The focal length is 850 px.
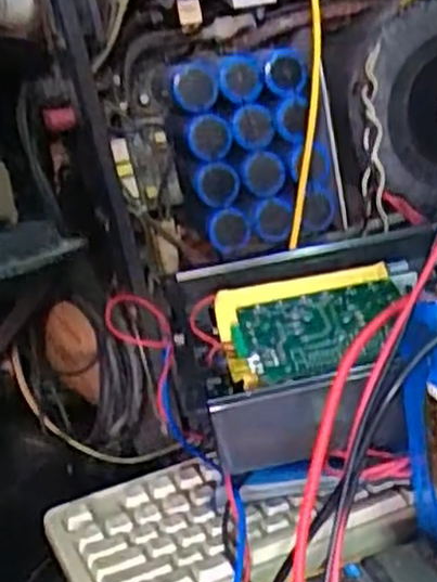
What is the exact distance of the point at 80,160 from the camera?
743 millimetres

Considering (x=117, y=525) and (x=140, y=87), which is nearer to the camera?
(x=117, y=525)

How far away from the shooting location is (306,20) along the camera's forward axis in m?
0.702

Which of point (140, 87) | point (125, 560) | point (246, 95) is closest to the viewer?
point (125, 560)

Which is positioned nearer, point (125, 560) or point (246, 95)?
point (125, 560)

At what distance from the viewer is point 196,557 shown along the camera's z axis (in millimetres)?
491

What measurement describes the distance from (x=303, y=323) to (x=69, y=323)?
307mm

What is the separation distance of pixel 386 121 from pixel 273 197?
4.68 inches

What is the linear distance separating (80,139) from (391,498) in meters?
0.400

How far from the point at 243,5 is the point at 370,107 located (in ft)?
0.409

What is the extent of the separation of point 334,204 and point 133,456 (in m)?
0.268

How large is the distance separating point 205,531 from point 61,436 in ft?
0.807

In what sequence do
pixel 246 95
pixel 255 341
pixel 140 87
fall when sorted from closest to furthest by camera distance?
1. pixel 255 341
2. pixel 246 95
3. pixel 140 87

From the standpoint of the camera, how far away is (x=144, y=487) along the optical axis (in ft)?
1.881

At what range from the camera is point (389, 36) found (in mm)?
704

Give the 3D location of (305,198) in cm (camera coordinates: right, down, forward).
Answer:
(7.1, -7.3, 69.0)

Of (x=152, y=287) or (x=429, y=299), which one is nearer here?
(x=429, y=299)

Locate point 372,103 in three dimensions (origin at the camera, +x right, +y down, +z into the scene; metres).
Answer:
(0.123, -0.149, 0.684)

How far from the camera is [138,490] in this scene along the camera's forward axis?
56.8 centimetres

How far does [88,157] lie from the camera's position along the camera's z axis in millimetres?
735

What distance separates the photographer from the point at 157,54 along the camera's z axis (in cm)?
71.2

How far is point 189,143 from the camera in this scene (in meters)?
0.674

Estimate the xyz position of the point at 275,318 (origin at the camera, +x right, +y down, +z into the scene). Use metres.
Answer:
(0.039, 0.018, 0.566)
